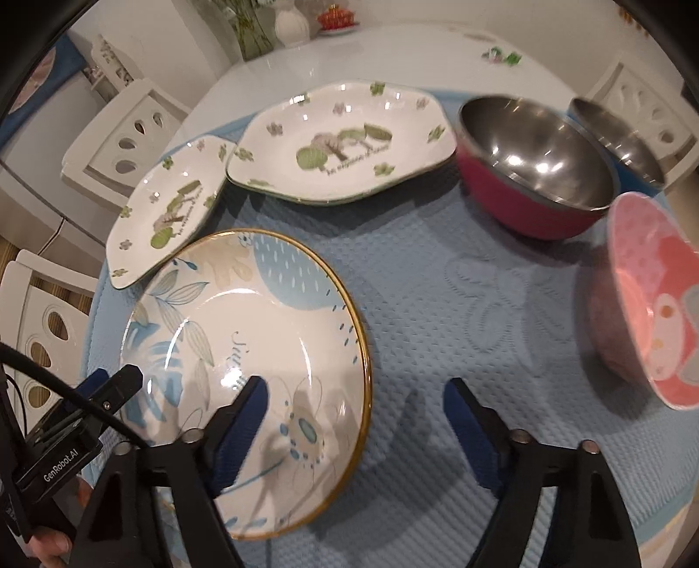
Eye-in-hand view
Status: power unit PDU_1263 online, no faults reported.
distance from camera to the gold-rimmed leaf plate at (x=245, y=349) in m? 0.161
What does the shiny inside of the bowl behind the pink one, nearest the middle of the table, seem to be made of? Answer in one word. Metal
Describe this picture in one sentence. A gripper is held over a table with a blue cloth, on which there are decorated plates and several bowls, with white chairs around it.
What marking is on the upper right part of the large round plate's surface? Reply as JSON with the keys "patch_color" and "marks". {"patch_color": "light blue", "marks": "small white flecks"}
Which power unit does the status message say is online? PDU_1263
